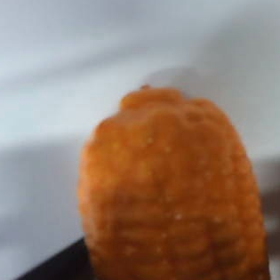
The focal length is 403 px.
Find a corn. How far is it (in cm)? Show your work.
Position in the image: (172, 232)
Endpoints: (90, 252), (263, 221)
Apparent size = √((263 − 90)² + (252 − 221)²) = 176 px
Actual size ≈ 4.6 cm
Distance from the camera = focal length × actual size / apparent size = 403 × 4.6 / 176 = 10.5 cm
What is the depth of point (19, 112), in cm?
14.9
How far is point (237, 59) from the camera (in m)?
0.148
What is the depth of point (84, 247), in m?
0.115
